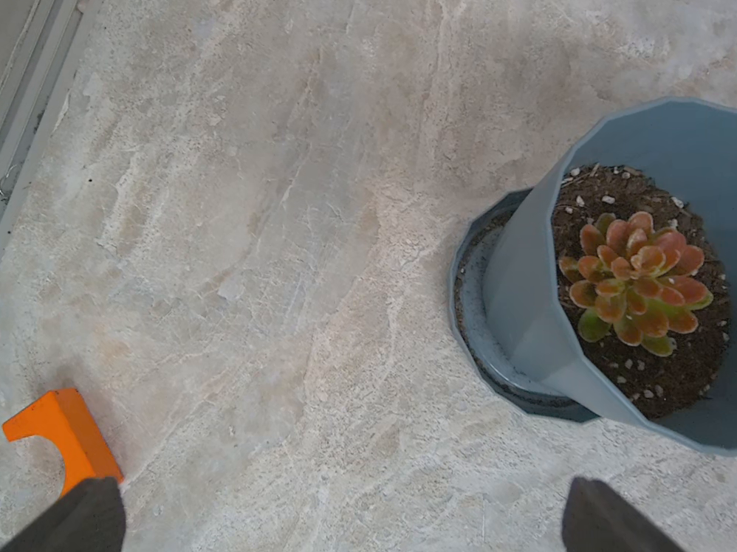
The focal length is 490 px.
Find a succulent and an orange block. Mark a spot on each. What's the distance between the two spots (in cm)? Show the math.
Succulent: pixel (638, 291), depth ≈ 23.0 cm
Orange block: pixel (57, 420), depth ≈ 25.9 cm
Gap in the image plane ≈ 29.5 cm
Depth gap = 25.9 - 23.0 = 2.9 cm
Distance = √(gap in the image plane² + depth gap²) = √(29.5² + 2.9²) = 29.6 cm
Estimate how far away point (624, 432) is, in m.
0.306
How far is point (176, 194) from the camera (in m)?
0.325
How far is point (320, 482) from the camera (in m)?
0.289
